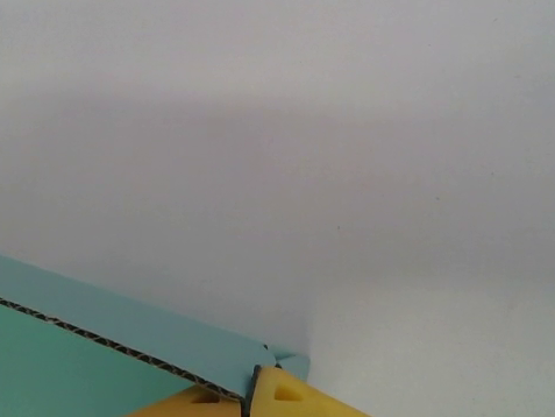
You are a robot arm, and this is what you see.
Question: Which has the larger depth value, the surface at (x=407, y=409) or the surface at (x=158, y=125)?
Options: the surface at (x=407, y=409) | the surface at (x=158, y=125)
Answer: the surface at (x=158, y=125)

Question: Camera distance of the surface at (x=139, y=271)?
Options: 23.1 centimeters | 11.1 centimeters
Answer: 23.1 centimeters

Question: Find the distance between the surface at (x=76, y=19) and the surface at (x=483, y=41).
Options: 23.9 centimeters | 38.1 centimeters
Answer: 23.9 centimeters

Question: Depth to the surface at (x=76, y=19), please.
Options: 58.2 centimeters | 13.8 centimeters | 28.3 centimeters | 119.4 centimeters
Answer: 28.3 centimeters

Question: What's the length of the vector from the surface at (x=175, y=99) to the surface at (x=407, y=409)?
Options: 30.7 centimeters | 12.7 centimeters | 19.8 centimeters
Answer: 19.8 centimeters

Question: camera to the surface at (x=175, y=99) distance pls
Options: 38.6 centimeters | 25.7 centimeters
Answer: 25.7 centimeters

Question: How far back from the lens is the surface at (x=199, y=5)?
Options: 19.5 centimeters | 27.3 centimeters
Answer: 27.3 centimeters

Question: What depth would a depth sensor at the camera report for the surface at (x=483, y=41)?
Options: 98.8 centimeters | 24.3 centimeters | 49.0 centimeters
Answer: 24.3 centimeters

